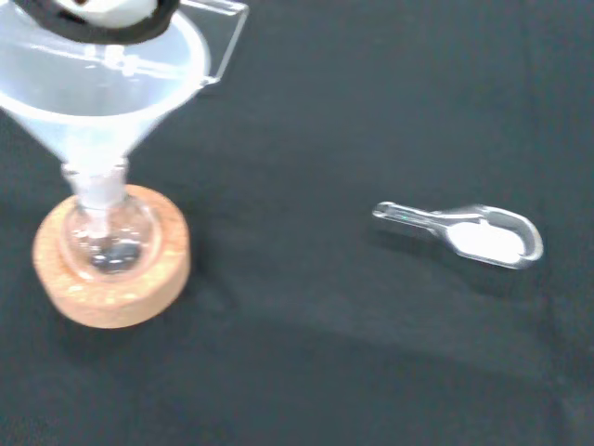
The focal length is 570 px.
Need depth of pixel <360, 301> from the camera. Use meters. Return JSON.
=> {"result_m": 0.341}
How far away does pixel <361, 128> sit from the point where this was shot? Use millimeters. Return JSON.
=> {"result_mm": 421}
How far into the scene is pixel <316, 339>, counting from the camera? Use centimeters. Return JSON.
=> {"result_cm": 32.4}
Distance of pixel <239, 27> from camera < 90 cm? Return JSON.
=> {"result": true}
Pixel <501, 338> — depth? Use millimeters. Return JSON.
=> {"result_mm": 339}
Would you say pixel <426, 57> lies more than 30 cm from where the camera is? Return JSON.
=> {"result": true}
